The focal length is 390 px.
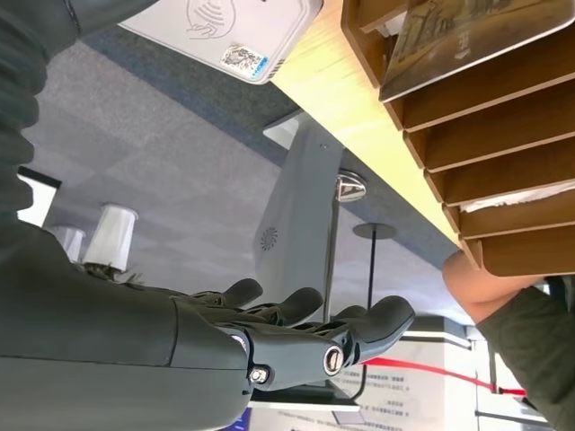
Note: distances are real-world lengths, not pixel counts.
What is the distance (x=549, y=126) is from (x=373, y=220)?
7.739ft

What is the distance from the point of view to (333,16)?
24.3 cm

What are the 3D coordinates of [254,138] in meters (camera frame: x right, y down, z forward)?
(-0.146, -0.343, 1.737)

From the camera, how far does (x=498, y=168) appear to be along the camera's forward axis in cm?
20.6

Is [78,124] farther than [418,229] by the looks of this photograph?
No

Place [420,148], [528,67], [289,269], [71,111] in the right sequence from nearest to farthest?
1. [528,67]
2. [420,148]
3. [289,269]
4. [71,111]

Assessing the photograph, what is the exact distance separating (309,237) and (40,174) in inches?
76.88

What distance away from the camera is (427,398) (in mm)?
4818

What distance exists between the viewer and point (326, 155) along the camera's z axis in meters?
1.525

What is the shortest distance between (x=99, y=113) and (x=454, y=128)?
5.909 feet

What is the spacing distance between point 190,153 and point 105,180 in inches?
30.91

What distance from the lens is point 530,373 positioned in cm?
58.4

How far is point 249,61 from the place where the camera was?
0.249m

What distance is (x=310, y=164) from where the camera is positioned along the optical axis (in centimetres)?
145.3

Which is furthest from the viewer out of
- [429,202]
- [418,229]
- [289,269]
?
[418,229]

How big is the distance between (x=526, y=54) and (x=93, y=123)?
6.369 ft

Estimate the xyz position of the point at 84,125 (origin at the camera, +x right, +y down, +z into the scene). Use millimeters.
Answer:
(-953, -423, 1814)

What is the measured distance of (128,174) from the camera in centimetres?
224.7

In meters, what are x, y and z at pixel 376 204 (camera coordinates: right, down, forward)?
(0.521, -0.065, 2.253)

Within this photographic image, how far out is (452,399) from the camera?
4.820 metres

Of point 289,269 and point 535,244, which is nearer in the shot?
point 535,244

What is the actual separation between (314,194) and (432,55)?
131.9 centimetres

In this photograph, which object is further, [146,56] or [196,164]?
[196,164]
